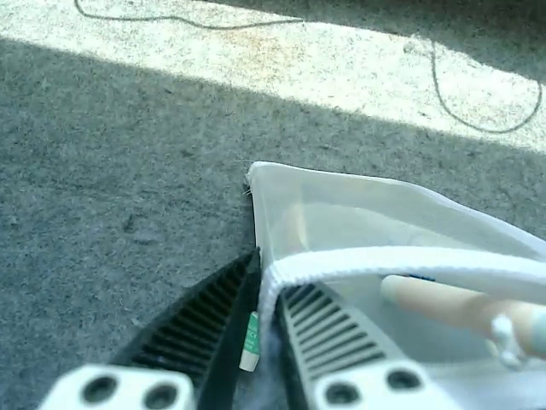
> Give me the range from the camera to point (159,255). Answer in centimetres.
29.0 centimeters
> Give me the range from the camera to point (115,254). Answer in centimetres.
28.8 centimeters
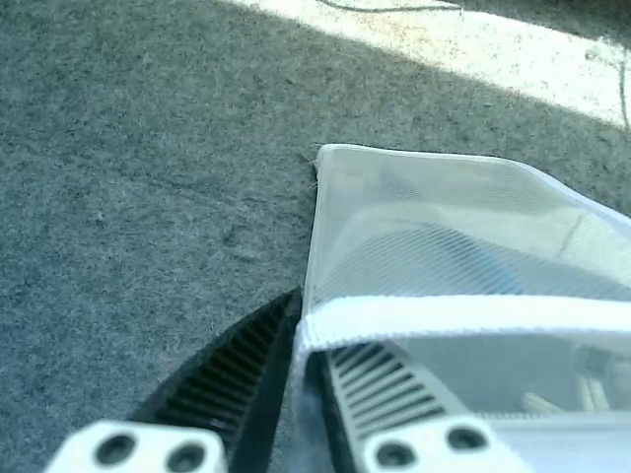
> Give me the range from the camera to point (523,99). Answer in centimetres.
30.2 centimeters
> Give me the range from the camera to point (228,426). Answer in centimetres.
8.3 centimeters
